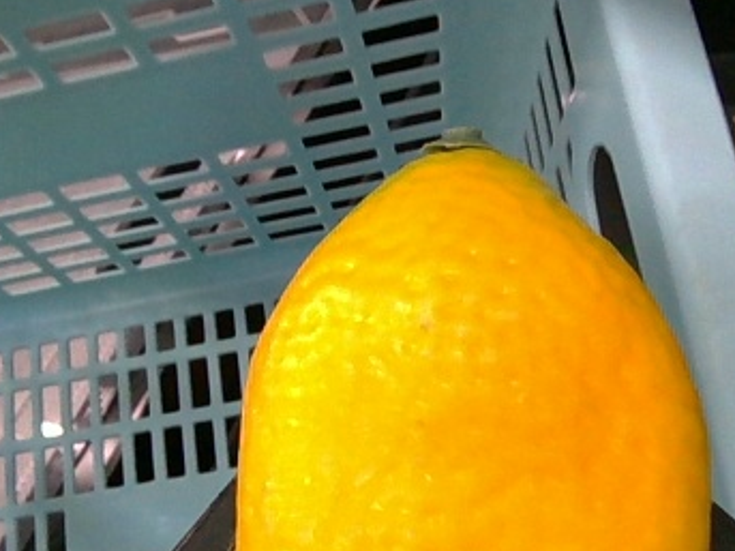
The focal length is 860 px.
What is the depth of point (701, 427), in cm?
8.0
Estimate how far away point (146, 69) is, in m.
0.244
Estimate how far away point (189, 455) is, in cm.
35.0
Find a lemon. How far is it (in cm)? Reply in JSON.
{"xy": [468, 432], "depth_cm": 7.1}
